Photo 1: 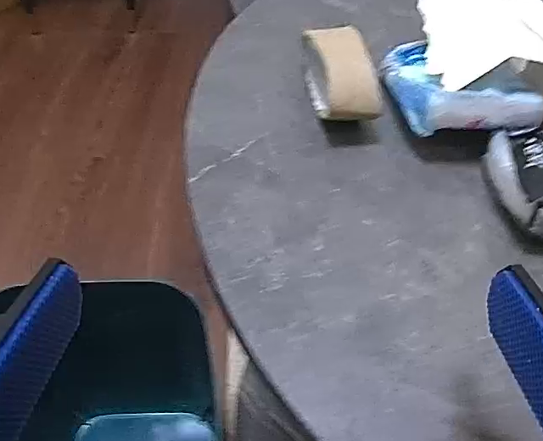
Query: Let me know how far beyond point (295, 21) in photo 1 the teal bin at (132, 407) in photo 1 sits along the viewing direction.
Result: approx. 13.7 inches
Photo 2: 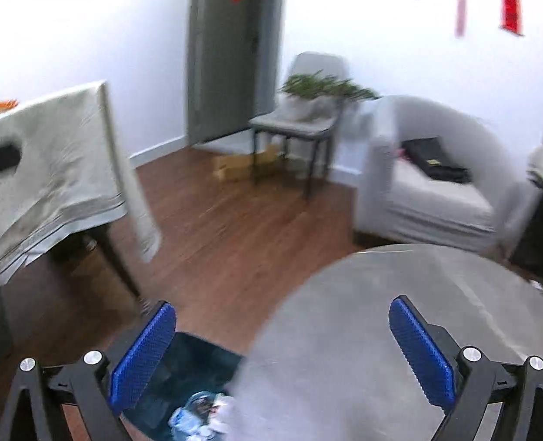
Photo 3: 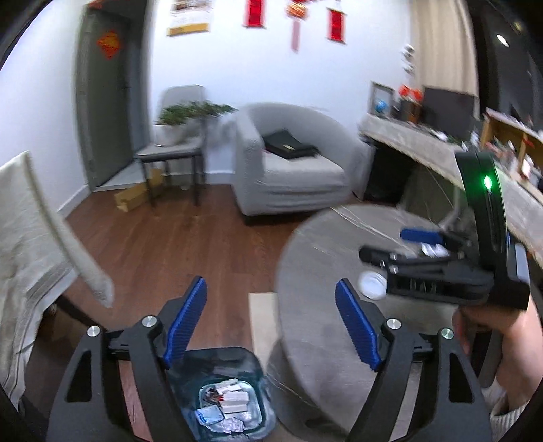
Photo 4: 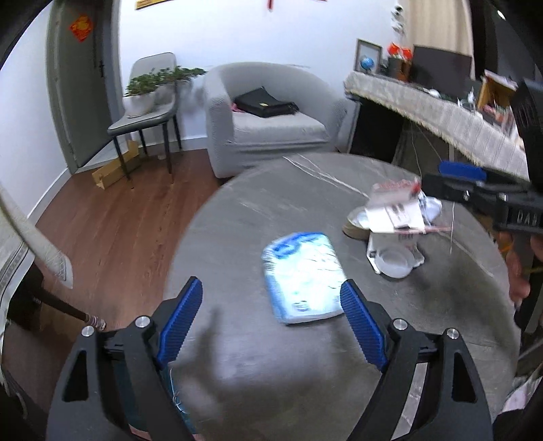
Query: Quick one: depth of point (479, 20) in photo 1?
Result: approx. 7.9 inches
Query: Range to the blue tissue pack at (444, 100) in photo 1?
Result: approx. 7.4 inches
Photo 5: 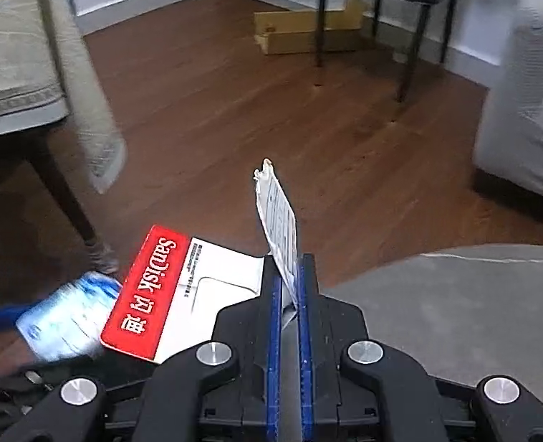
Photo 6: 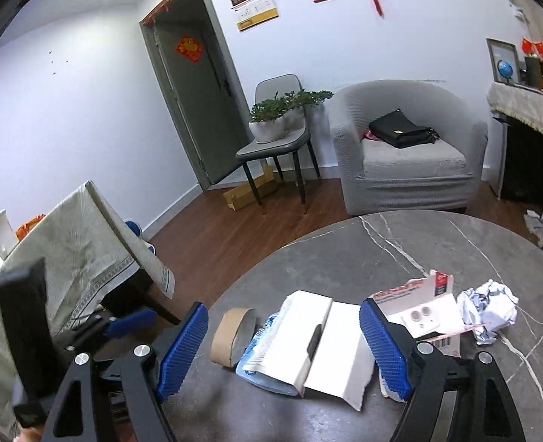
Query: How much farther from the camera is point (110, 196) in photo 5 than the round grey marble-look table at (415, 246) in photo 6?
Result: 31.9 inches
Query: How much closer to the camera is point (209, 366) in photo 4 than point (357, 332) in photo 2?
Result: 4.6 inches
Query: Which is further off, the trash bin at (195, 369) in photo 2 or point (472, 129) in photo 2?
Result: point (472, 129) in photo 2
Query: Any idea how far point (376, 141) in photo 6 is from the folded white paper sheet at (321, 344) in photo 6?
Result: approx. 44.8 inches
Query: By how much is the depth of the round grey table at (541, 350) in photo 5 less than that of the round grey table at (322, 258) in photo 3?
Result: 2.4 inches
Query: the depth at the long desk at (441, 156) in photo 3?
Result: approx. 30.7 inches
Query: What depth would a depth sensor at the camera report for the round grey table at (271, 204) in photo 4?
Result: approx. 9.4 inches
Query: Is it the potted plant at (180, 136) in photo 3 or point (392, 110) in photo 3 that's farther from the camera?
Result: point (392, 110) in photo 3
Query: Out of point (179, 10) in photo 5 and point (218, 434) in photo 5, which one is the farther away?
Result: point (179, 10) in photo 5
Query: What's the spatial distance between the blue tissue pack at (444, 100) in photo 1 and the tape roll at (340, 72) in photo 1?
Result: approx. 1.7 inches
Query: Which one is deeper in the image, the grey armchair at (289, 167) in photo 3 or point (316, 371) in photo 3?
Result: the grey armchair at (289, 167) in photo 3
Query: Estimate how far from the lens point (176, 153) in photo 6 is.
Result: approx. 82.9 inches
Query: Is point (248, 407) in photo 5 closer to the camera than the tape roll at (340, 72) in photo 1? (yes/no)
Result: yes
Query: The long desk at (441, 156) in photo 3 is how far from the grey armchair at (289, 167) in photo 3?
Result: approx. 34.0 inches
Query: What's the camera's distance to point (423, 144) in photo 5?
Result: approx. 47.7 inches
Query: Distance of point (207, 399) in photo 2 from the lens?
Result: approx. 22.4 inches
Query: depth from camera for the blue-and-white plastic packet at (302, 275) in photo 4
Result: approx. 5.9 inches
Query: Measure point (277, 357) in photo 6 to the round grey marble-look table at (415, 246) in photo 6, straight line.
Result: approx. 8.2 inches
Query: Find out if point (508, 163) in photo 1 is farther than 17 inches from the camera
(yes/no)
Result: no
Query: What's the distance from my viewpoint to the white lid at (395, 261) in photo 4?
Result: approx. 6.7 inches
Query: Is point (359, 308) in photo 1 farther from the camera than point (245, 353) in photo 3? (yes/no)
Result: no
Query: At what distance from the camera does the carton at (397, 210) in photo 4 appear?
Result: approx. 7.3 inches
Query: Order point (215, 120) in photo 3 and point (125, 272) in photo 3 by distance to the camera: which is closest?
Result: point (125, 272) in photo 3
